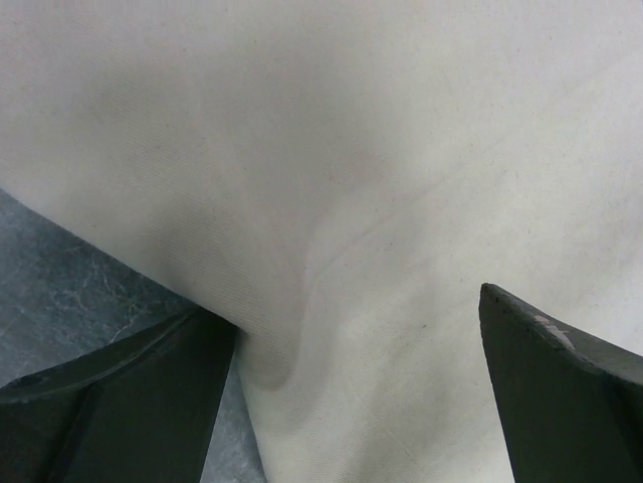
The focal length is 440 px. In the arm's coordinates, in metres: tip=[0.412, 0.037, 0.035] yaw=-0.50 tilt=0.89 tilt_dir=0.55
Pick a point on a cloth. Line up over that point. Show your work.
Cloth: pixel (382, 151)
Spot straight below the gripper: (336, 288)
Error right in the picture ≈ 0.021 m
Error up in the picture ≈ 0.050 m
Picture right, in the arm's axes = (cos(yaw), sin(yaw)) = (cos(-0.50), sin(-0.50)) = (0.878, -0.479)
Picture up, in the arm's axes = (-sin(yaw), cos(yaw)) = (0.479, 0.878)
Move = error right * picture right + error up * picture up = 0.021 * (0.878, -0.479) + 0.050 * (0.479, 0.878) = (0.042, 0.034) m
New position = tip + move = (0.412, 0.037) + (0.042, 0.034) = (0.454, 0.071) m
Length of the move = sqrt(0.042^2 + 0.034^2) = 0.054 m
Already lined up (within 0.02 m)? 0.054 >= 0.02, so no
